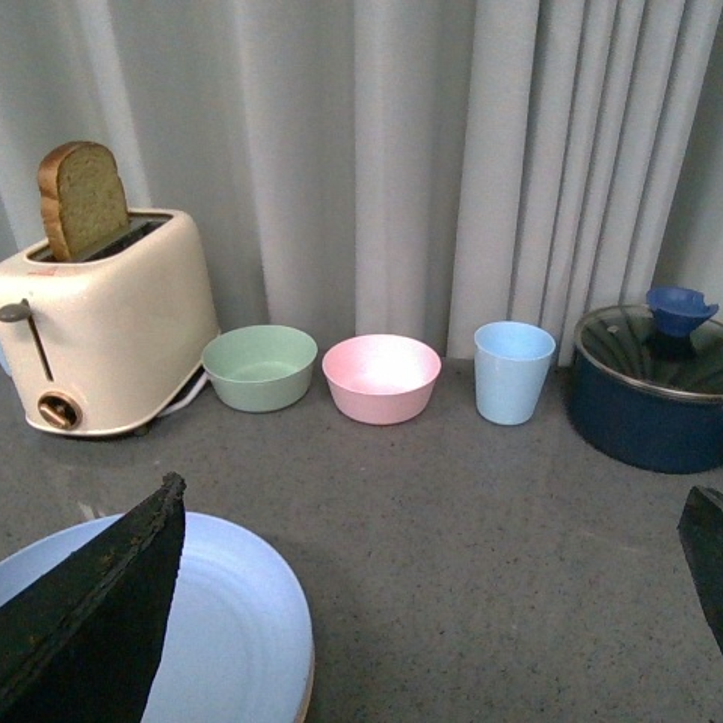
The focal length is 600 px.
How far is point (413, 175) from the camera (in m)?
0.584
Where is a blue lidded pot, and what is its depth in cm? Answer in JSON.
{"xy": [671, 386], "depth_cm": 48.0}
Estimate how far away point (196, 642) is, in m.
0.363
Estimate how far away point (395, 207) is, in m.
0.595
